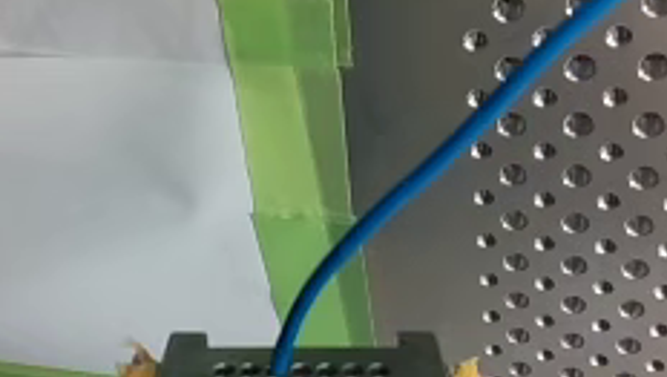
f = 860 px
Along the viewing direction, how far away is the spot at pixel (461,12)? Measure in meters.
about 0.27 m
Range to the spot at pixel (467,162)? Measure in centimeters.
about 30 cm
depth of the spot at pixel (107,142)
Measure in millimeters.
about 343 mm
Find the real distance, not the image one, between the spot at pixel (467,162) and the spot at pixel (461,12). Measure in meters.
about 0.05 m
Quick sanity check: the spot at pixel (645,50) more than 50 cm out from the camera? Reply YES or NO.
NO
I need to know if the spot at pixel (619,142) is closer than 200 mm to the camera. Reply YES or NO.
NO
